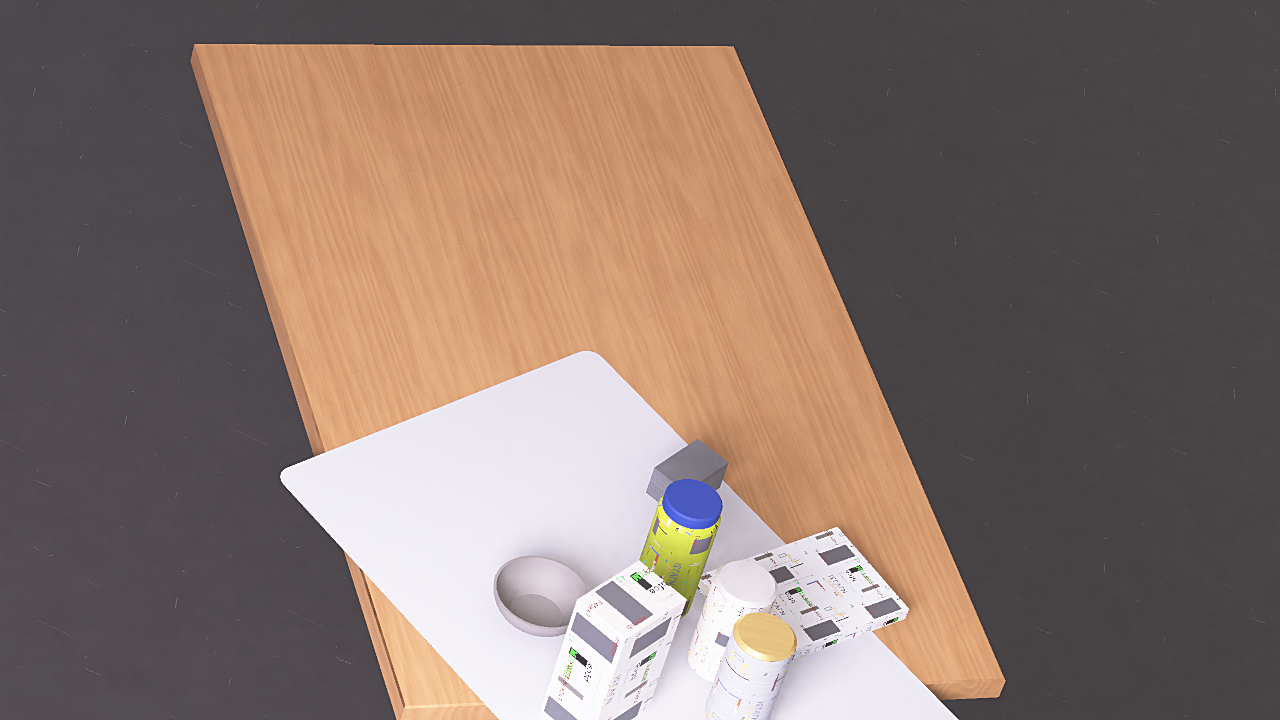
Comparing pixel (693, 69) with the box at (615, 648), the object at greater depth is pixel (693, 69).
Of the can at (752, 669) and pixel (11, 9), the shallower in depth is the can at (752, 669).
In the real scene, the can at (752, 669) and pixel (1171, 444) are separated by 2.08 metres, point to point.
The book at (825, 591) appears at a camera distance of 5.06 metres.
The block at (688, 467) sits 5.11 metres from the camera.
In this image, the depth of pixel (713, 577) is roughly 5.04 metres.
A string stretched from the book at (825, 591) to the block at (688, 467) would measure 0.20 metres.
